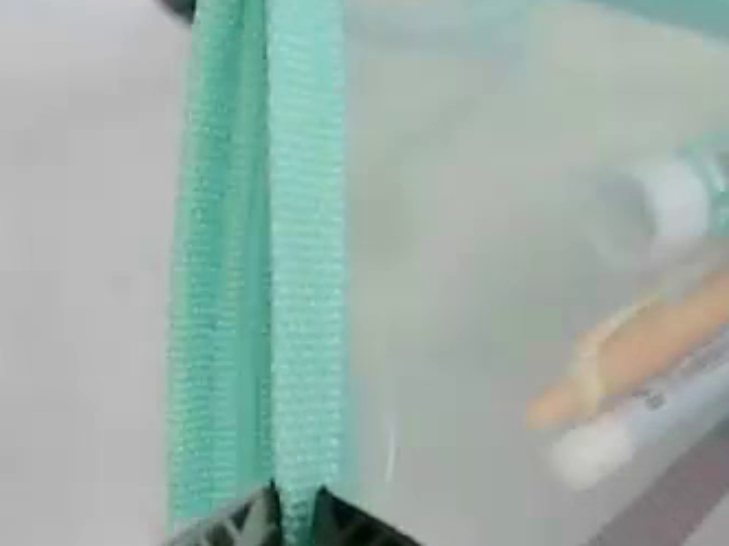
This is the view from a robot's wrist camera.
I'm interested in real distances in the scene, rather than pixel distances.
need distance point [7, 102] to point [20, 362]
77 millimetres
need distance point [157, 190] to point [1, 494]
104 millimetres
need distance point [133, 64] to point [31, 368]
95 millimetres
